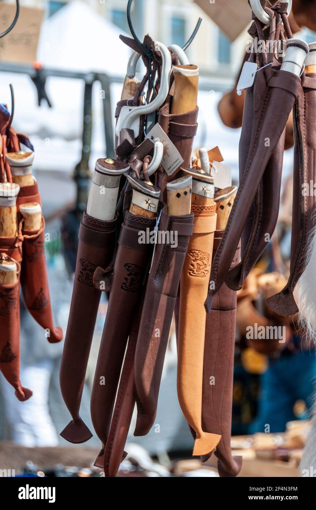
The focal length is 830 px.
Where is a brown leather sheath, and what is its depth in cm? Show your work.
Pixel: (119, 320)
Edges: (96, 463), (139, 216)
Size in pixels = sqrt((139 - 96)**2 + (463 - 216)**2) = 251 px
Real size ~ 20.8 cm
Distance from the camera = focal length * real size / size in pixels = 830 * 20.8 / 251 = 68.8 cm
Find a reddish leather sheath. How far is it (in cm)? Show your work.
Pixel: (80, 320)
Edges: (67, 439), (96, 220)
Size in pixels = sqrt((96 - 67)**2 + (439 - 220)**2) = 221 px
Real size ~ 18.9 cm
Distance from the camera = focal length * real size / size in pixels = 830 * 18.9 / 221 = 71.0 cm
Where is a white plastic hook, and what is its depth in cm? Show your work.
Pixel: (159, 95)
Edges: (118, 135), (170, 55)
Size in pixels = sqrt((170 - 118)**2 + (135 - 55)**2) = 95 px
Real size ~ 7.9 cm
Distance from the camera = focal length * real size / size in pixels = 830 * 7.9 / 95 = 69.0 cm
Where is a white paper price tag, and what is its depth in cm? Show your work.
Pixel: (168, 149)
Edges: (154, 125), (176, 169)
Size in pixels = sqrt((176 - 154)**2 + (169 - 125)**2) = 49 px
Real size ~ 4.0 cm
Distance from the camera = focal length * real size / size in pixels = 830 * 4.0 / 49 = 67.8 cm
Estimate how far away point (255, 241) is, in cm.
68.4
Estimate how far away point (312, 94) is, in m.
0.674
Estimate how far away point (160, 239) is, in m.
0.665
